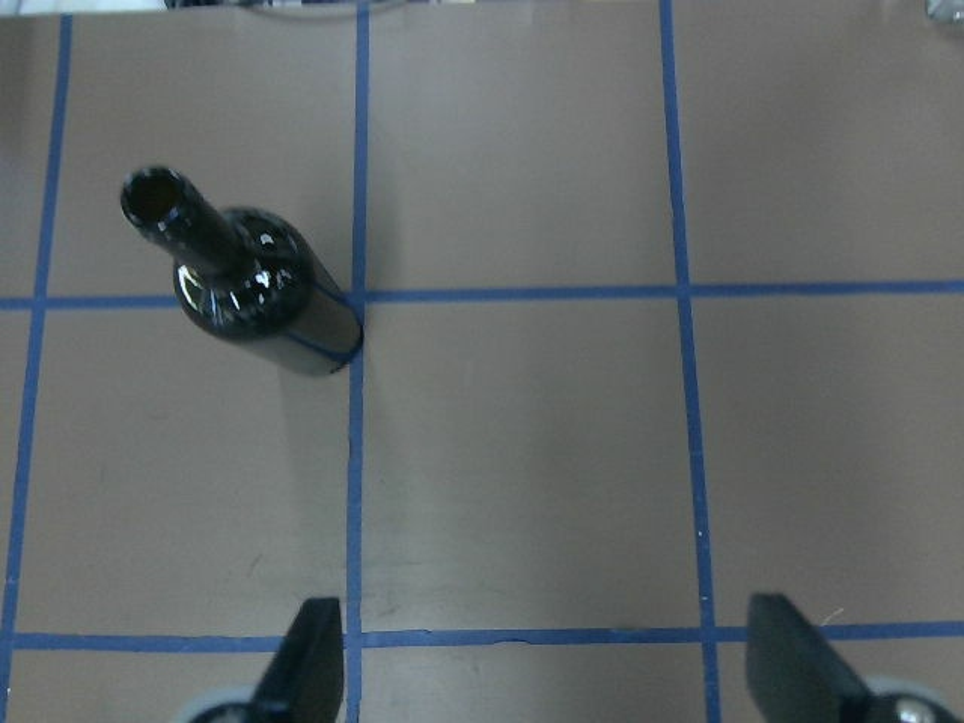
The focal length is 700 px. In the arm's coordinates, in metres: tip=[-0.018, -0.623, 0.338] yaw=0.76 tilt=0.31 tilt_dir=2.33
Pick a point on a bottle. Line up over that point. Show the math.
Bottle: at (252, 285)
Spot straight below the gripper: (511, 541)
Error right in the image: about -0.128 m
Error up in the image: about 0.135 m
Image right, in the arm's axes = (cos(yaw), sin(yaw)) = (cos(0.76), sin(0.76)) = (0.725, 0.689)
Image up, in the arm's axes = (-sin(yaw), cos(yaw)) = (-0.689, 0.725)
Move = error right * image right + error up * image up = -0.128 * (0.725, 0.689) + 0.135 * (-0.689, 0.725) = (-0.186, 0.010) m
New position = tip + move = (-0.018, -0.623) + (-0.186, 0.010) = (-0.204, -0.613) m
Length of the move = sqrt((-0.186)^2 + 0.010^2) = 0.186 m
Already lined up (within 0.02 m)? 0.186 >= 0.02, so no
